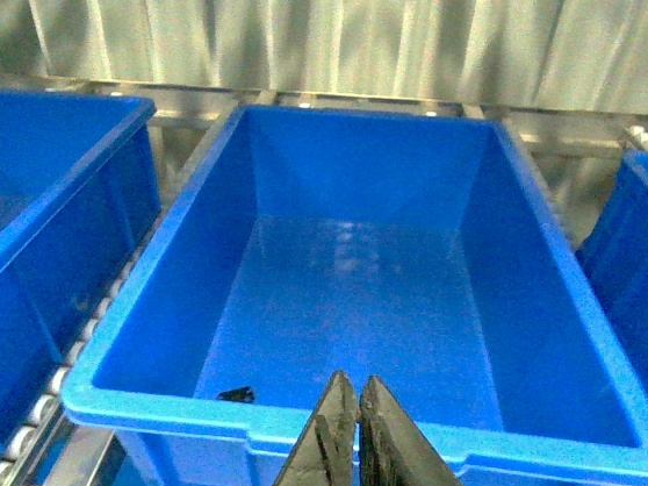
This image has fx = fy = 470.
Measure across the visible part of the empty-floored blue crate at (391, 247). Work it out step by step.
True size ≈ 35.1 cm
Opposite edges: (122, 291), (617, 343)
Size in pixels = sqrt((617 - 122)^2 + (343 - 291)^2) = 498 px
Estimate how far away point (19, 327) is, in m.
0.414
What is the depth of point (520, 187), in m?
0.497
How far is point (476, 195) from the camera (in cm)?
63.8
